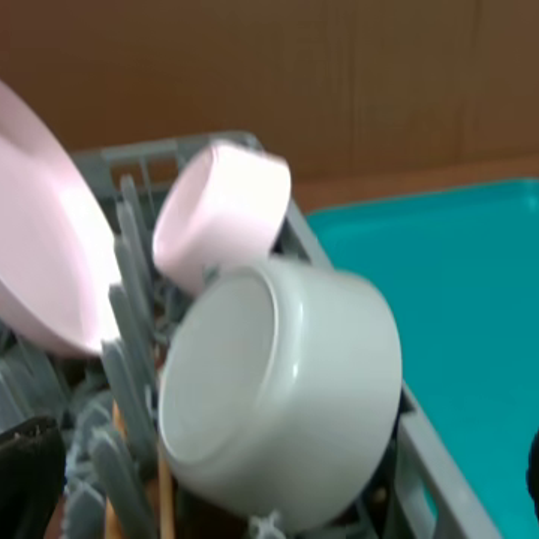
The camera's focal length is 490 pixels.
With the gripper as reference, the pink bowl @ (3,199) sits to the left.
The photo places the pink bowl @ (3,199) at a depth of 294 mm.
